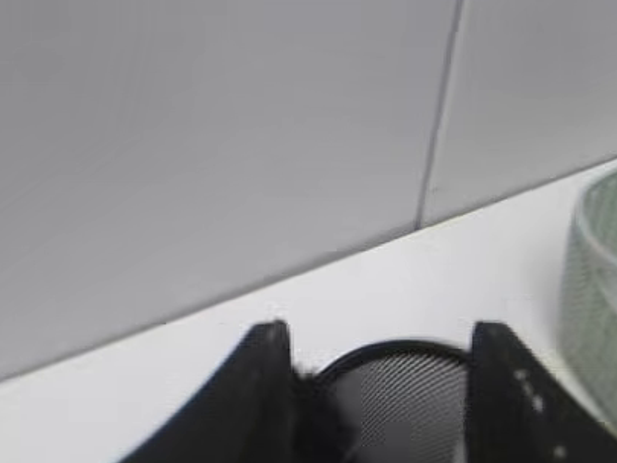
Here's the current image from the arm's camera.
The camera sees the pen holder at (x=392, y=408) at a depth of 23.9 cm.
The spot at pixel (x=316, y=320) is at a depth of 37.0 cm.
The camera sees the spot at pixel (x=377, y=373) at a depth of 24.2 cm.
